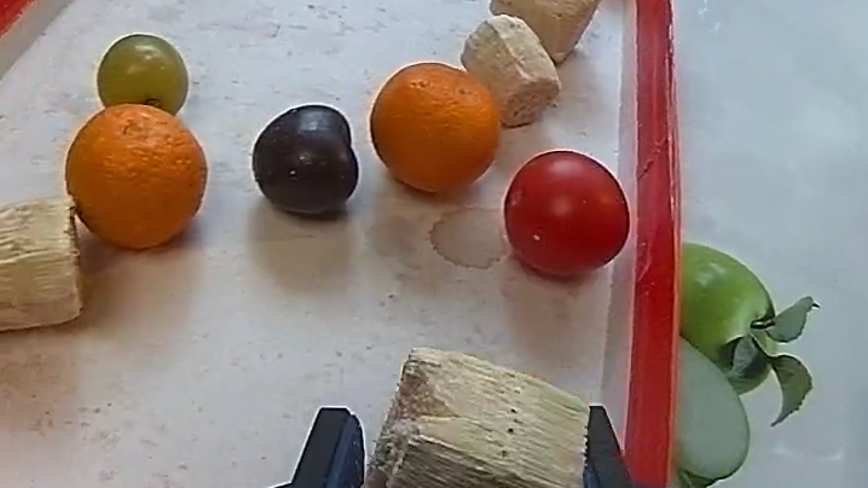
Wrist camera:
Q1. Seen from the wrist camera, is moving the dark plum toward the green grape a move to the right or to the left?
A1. left

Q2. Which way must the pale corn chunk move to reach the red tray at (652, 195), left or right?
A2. right

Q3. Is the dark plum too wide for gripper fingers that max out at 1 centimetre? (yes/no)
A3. yes

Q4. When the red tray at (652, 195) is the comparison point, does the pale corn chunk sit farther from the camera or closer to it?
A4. closer

